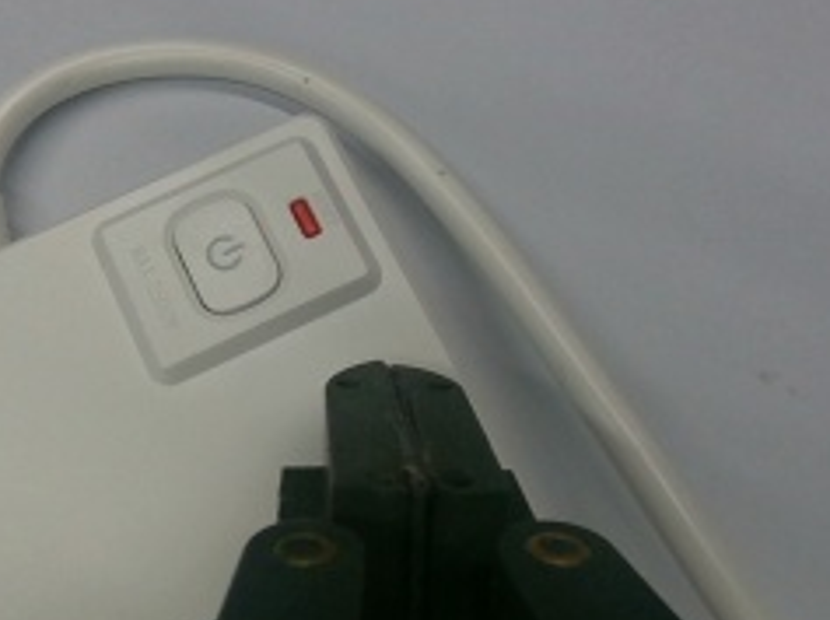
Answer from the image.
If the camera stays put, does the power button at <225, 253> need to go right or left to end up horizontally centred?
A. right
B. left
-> A
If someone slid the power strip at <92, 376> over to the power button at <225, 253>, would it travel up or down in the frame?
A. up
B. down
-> A
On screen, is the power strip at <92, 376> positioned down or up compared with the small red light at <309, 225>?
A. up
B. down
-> B
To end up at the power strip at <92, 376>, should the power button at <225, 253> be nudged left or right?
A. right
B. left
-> B
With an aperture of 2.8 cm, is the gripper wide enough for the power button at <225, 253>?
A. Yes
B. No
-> A
